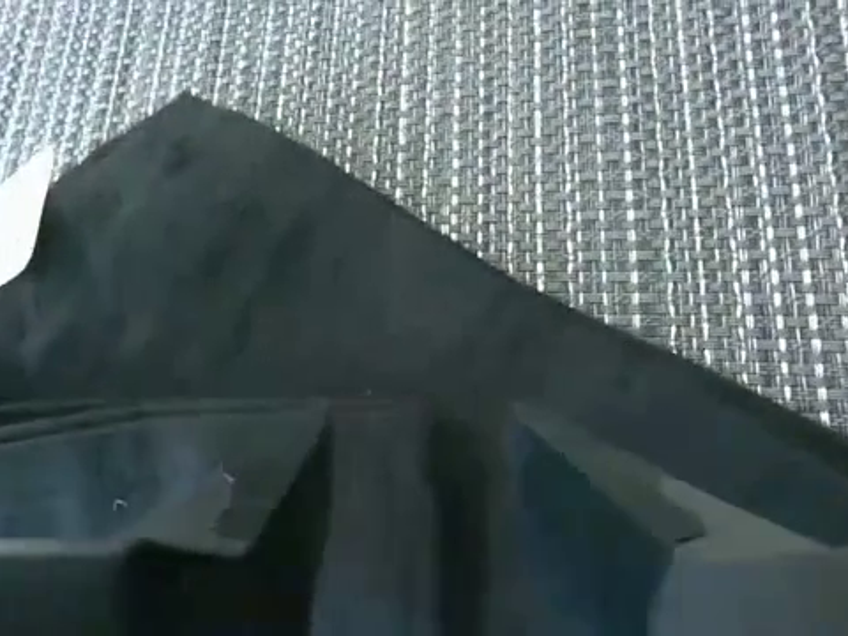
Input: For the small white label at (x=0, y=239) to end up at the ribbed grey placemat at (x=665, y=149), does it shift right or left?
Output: right
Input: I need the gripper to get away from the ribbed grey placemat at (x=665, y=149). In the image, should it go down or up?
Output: down
